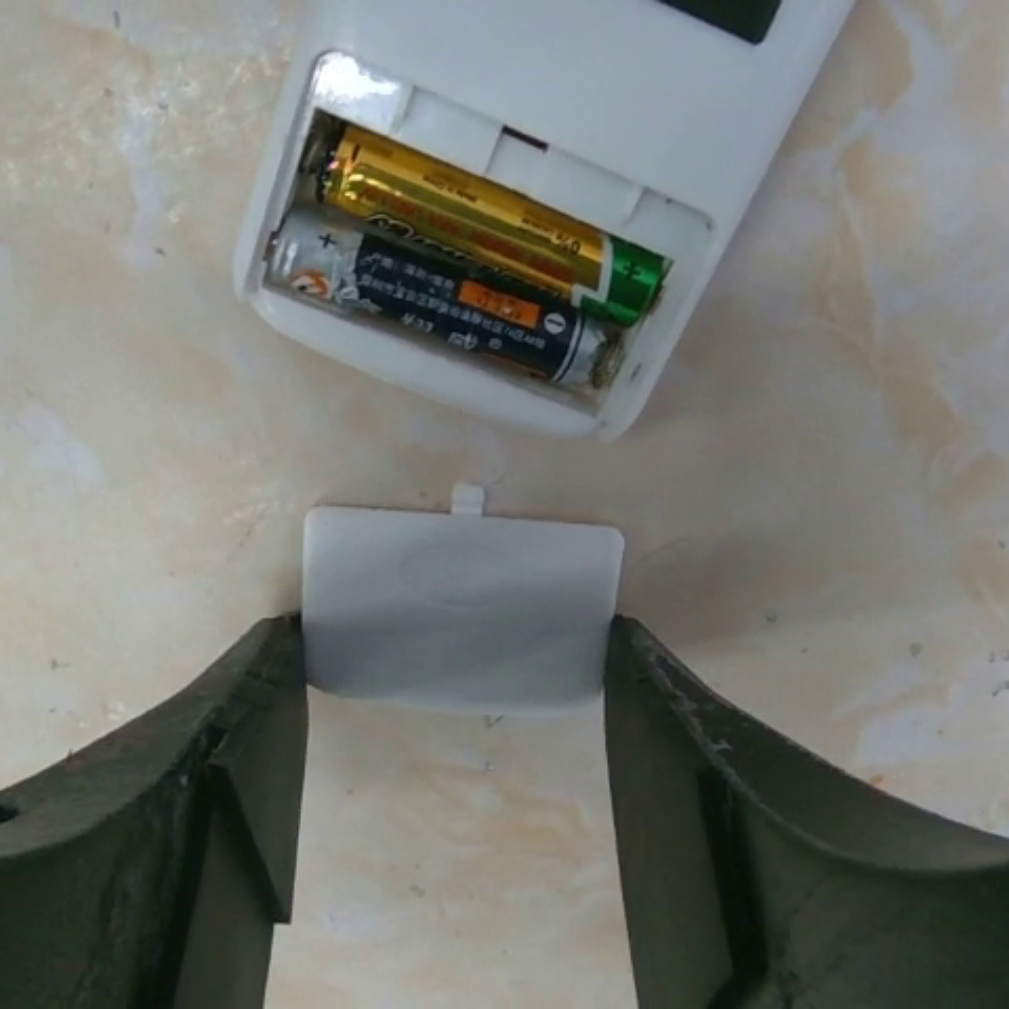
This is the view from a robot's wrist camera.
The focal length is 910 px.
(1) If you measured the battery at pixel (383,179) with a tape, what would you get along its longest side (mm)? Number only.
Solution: 44
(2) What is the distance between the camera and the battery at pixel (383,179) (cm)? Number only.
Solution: 10.4
